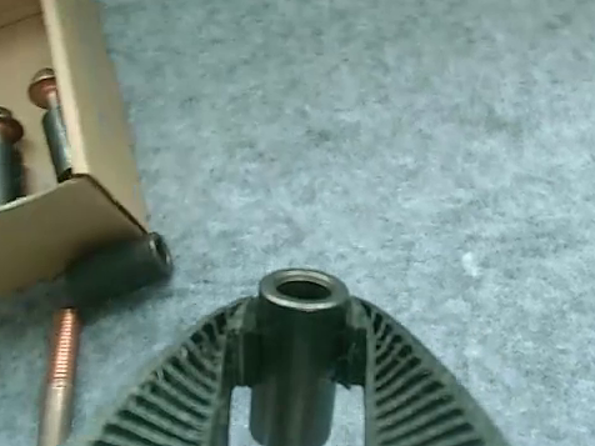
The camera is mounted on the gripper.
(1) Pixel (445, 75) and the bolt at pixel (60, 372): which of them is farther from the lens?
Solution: pixel (445, 75)
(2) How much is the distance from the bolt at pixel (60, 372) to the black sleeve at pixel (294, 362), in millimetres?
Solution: 127
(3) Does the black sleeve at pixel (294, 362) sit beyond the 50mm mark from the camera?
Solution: Yes
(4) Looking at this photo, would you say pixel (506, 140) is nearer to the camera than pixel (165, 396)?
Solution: No
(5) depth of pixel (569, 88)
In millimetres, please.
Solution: 221
